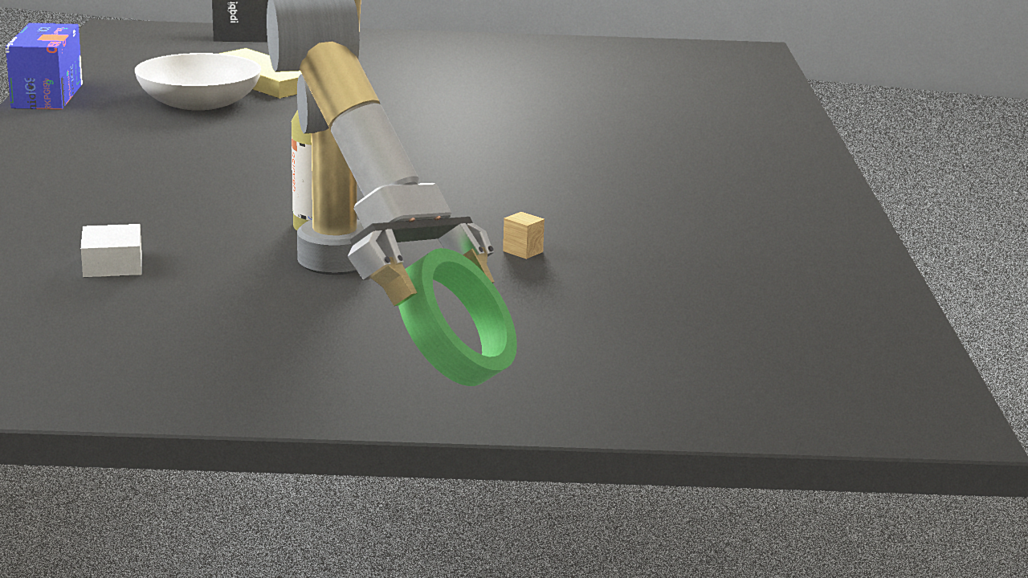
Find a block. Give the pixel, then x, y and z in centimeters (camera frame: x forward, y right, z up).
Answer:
(523,234), at (160.2, 0.9, 5.2)

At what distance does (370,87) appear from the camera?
1198 mm

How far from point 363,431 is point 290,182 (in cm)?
58.8

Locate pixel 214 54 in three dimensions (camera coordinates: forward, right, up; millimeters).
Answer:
(2114, -380, 296)

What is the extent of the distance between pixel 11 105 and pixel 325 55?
94.9cm

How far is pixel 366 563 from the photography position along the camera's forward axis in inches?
98.78

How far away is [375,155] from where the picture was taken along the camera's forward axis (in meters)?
1.175

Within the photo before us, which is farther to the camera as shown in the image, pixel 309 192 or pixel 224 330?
pixel 309 192

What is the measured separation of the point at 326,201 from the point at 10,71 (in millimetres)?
652

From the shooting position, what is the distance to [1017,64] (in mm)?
5038

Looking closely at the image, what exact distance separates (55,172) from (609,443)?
2.683 ft

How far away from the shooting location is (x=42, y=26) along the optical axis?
81.67 inches

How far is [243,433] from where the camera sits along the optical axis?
4.120ft

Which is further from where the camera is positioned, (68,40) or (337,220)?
(68,40)

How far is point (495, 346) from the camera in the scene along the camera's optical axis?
118.9 centimetres

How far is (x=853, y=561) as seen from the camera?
100.83 inches

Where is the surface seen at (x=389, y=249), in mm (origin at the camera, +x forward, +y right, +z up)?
(1130, -84, 27)

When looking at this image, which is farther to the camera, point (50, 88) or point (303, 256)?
point (50, 88)
